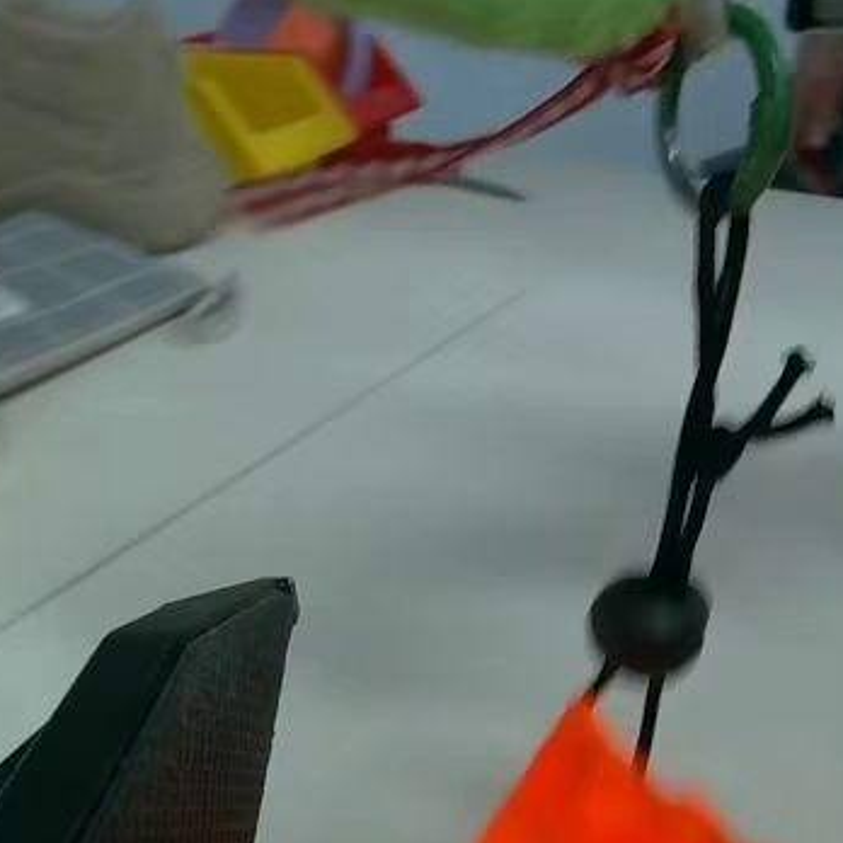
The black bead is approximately 1.7 centimeters in width.
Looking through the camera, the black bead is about 13.4 centimeters away.
